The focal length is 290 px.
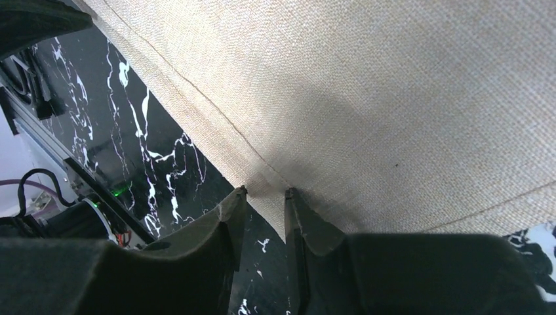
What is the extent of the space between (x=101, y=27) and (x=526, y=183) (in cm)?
23.7

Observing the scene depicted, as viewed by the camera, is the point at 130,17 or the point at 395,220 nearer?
the point at 395,220

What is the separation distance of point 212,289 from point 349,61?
89 millimetres

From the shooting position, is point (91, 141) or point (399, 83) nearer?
point (399, 83)

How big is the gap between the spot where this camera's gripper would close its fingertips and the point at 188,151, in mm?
82

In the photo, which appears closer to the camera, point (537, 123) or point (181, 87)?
point (537, 123)

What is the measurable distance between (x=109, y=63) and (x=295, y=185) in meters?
0.178

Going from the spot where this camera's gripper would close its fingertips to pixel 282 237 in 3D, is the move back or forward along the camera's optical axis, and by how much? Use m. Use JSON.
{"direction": "forward", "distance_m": 0.023}

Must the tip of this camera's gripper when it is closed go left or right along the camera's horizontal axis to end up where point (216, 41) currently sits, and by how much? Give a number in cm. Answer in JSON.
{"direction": "left", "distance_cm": 2.2}

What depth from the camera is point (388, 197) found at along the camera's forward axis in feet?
0.385

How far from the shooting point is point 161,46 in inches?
6.25

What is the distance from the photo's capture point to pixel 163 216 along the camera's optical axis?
0.281m

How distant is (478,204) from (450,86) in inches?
1.67

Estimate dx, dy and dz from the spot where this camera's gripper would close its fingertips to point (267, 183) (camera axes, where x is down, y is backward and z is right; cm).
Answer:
(-0.5, -0.7, 0.2)

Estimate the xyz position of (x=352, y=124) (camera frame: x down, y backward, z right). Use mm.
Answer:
(-14, -113, 29)

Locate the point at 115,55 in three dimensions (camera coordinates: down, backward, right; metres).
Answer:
(-0.077, -0.206, -0.119)

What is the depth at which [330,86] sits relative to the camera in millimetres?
112

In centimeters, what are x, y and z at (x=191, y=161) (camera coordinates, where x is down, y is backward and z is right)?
(0.1, -20.7, -6.4)

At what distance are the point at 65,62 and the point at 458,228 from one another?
33.1cm

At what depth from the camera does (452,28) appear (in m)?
0.082

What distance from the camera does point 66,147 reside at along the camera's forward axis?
0.380 meters

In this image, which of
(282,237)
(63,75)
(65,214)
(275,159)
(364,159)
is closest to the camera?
(364,159)

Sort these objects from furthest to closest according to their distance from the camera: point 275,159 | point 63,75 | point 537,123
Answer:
point 63,75 > point 275,159 > point 537,123

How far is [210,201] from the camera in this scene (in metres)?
0.216

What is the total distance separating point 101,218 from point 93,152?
0.289 feet

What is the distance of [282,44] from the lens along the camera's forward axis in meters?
0.116

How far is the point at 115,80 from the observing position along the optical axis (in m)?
0.222
